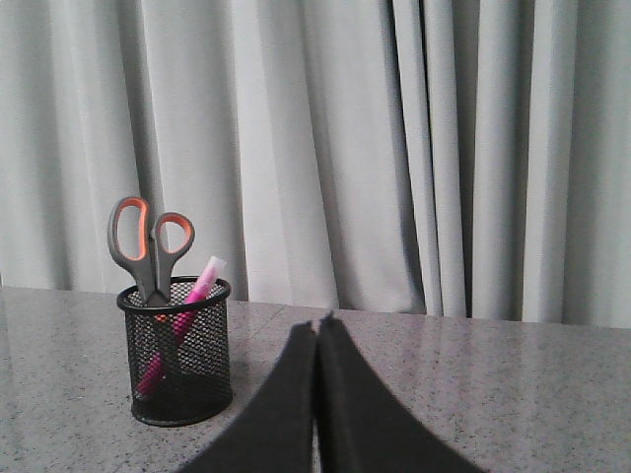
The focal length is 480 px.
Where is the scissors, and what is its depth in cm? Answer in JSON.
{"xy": [150, 268], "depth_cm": 42.5}
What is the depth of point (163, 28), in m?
0.63
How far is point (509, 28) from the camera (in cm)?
55.3
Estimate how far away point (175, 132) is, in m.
0.66
